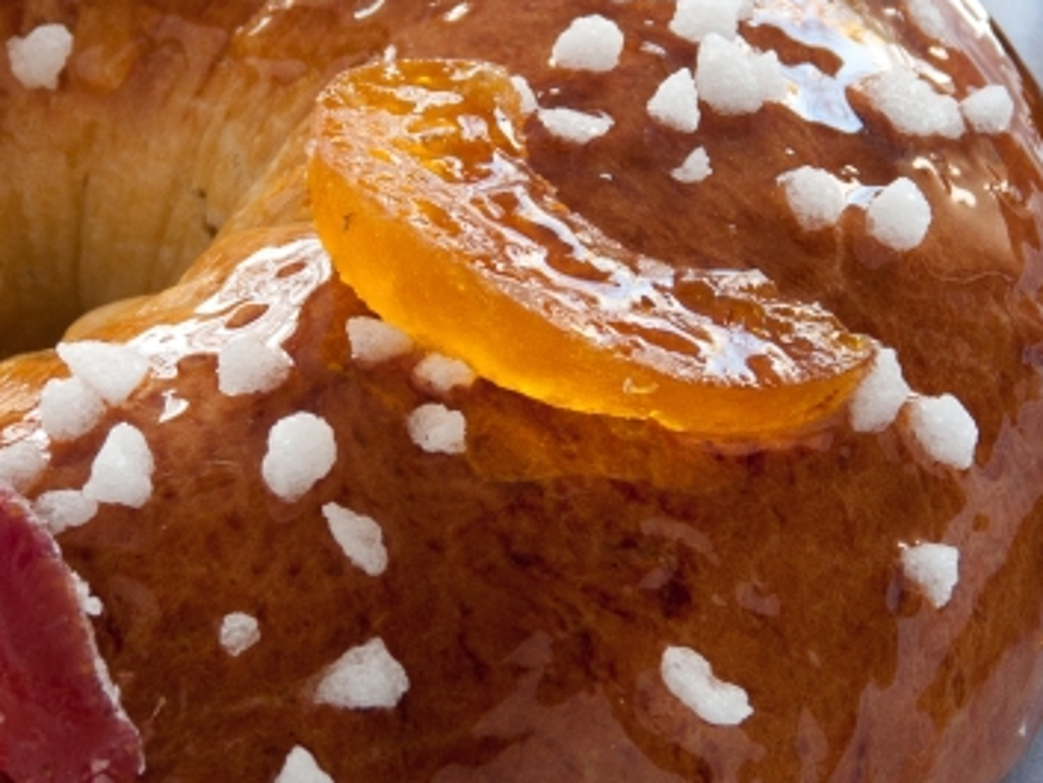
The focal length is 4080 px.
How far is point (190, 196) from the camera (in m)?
0.471
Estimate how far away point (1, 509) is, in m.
0.398
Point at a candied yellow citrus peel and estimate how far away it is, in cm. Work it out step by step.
Location: (548, 267)
Endpoints: (311, 131), (814, 421)
Apparent size = √((814 − 311)² + (421 − 131)²) = 581 px
True size ≈ 5.9 cm
Distance from the camera = focal length × true size / apparent size = 4080 × 5.9 / 581 = 41.4 cm
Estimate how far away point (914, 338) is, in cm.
43.6
